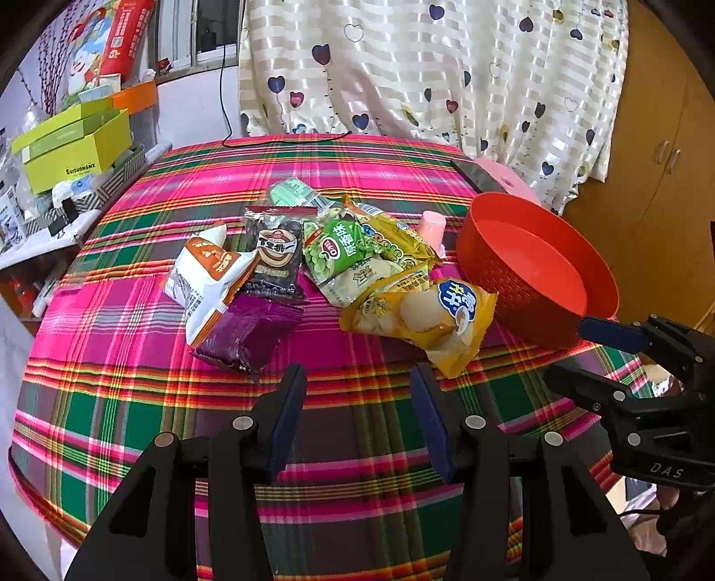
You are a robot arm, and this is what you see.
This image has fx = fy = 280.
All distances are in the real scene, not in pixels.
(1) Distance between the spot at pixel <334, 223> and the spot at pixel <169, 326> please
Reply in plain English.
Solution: They're about 17.0 cm apart.
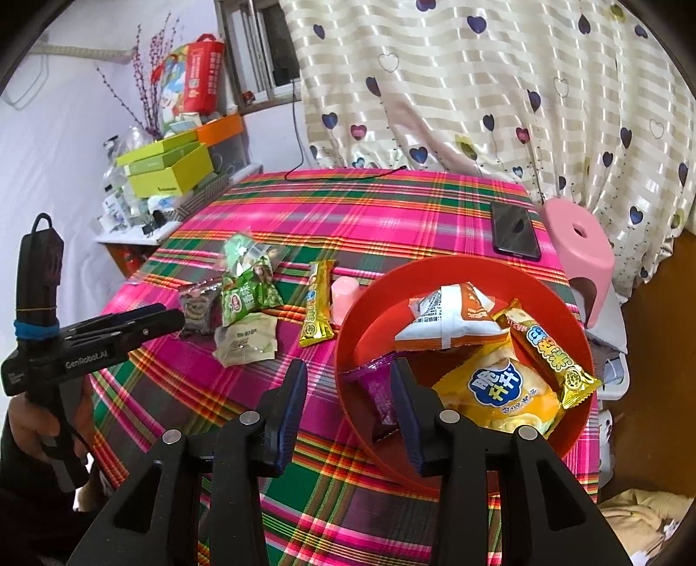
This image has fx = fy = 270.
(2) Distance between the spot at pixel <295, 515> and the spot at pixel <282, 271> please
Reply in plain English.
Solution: They're about 29.6 cm apart.
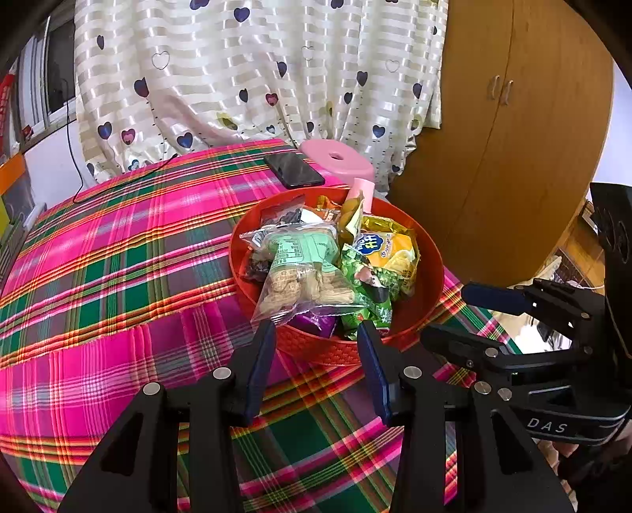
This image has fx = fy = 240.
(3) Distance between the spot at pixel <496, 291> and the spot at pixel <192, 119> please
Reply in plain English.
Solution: They're about 70.5 cm apart.
